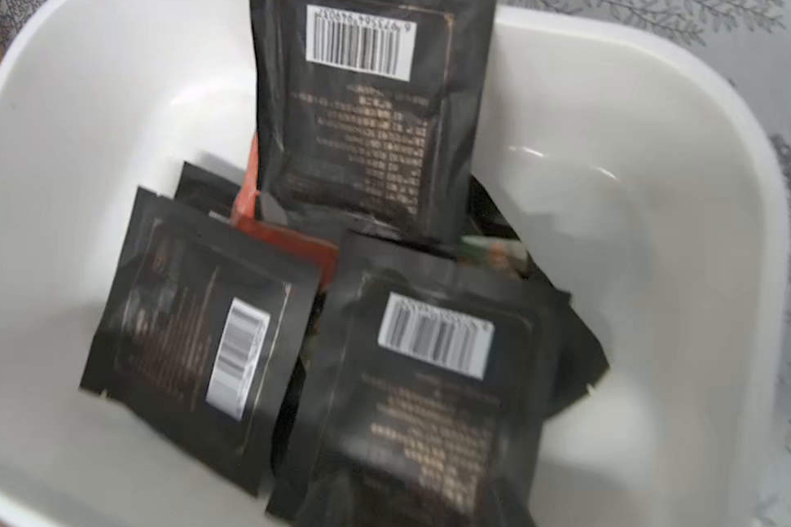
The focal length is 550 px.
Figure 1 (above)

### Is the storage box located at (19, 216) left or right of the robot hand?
That's left.

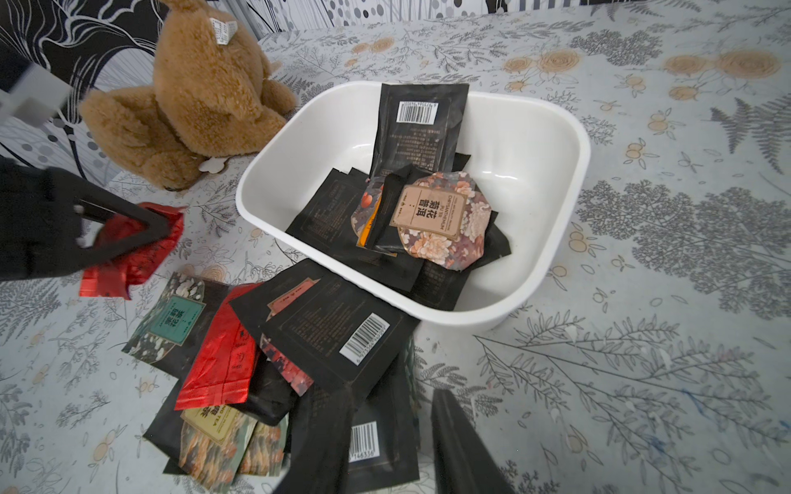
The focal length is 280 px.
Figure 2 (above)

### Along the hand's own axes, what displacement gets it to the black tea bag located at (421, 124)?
Roughly 23 mm right, 70 mm up and 185 mm forward.

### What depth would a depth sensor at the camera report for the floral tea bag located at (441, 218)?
Depth: 198 mm.

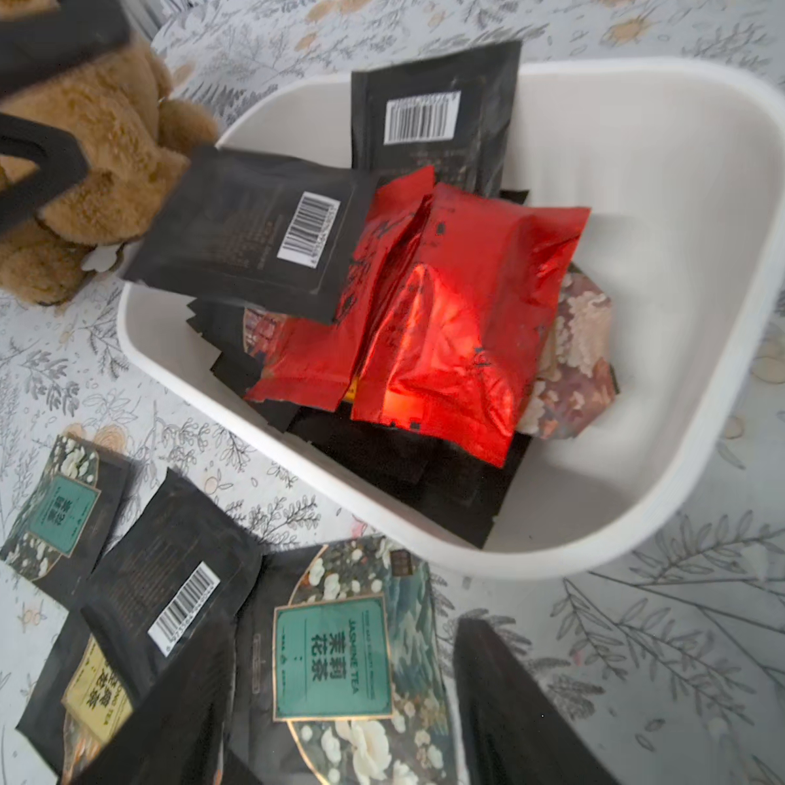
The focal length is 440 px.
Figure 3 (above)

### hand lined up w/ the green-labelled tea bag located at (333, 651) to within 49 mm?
No

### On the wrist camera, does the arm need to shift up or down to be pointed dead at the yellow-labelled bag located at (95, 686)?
Down from the camera's view.

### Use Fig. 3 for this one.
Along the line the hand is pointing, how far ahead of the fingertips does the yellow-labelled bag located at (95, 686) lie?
That'd be 63 mm.

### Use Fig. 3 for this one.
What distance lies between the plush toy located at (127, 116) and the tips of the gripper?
Close to 320 mm.

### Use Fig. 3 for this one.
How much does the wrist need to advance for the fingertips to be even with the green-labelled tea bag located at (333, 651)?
Around 46 mm to go.

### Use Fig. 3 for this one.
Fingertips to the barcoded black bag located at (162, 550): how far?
The fingertips are 155 mm from the barcoded black bag located at (162, 550).

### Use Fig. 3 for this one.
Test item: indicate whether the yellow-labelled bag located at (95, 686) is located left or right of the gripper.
It's left for the yellow-labelled bag located at (95, 686).

